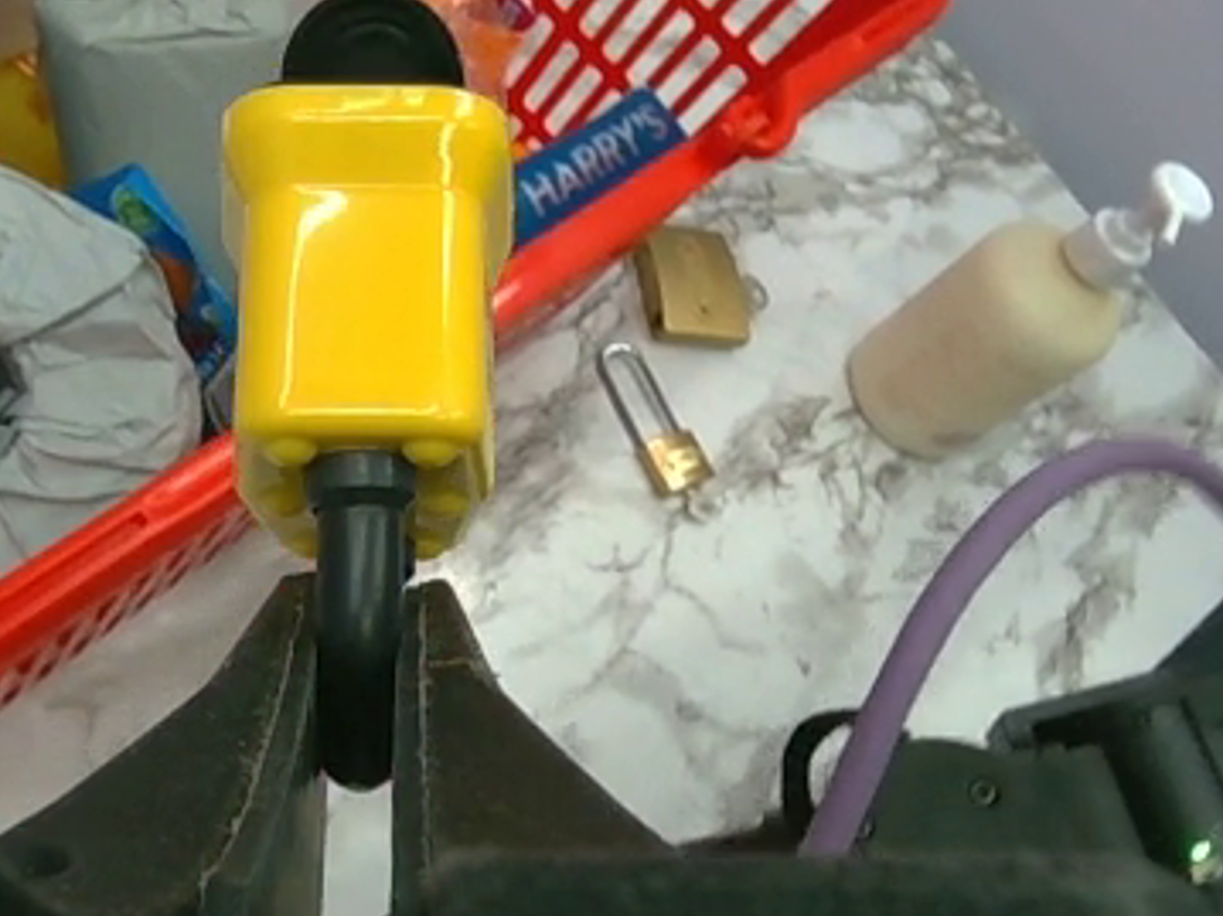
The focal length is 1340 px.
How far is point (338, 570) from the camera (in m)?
0.12
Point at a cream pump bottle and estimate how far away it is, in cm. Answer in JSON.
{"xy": [1016, 318], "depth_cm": 60.3}
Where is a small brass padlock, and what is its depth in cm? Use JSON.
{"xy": [676, 464], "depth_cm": 62.6}
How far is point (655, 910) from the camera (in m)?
0.03
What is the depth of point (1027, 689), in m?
0.65
